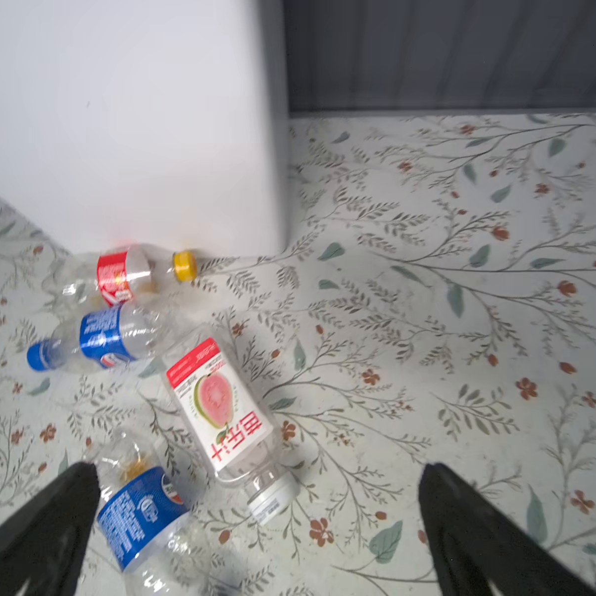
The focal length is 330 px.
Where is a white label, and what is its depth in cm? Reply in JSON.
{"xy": [232, 425], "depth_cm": 26.8}
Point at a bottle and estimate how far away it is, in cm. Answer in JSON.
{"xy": [155, 539], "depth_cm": 23.5}
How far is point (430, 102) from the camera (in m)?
0.458
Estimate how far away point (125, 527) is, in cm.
23.8
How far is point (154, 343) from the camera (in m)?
0.316
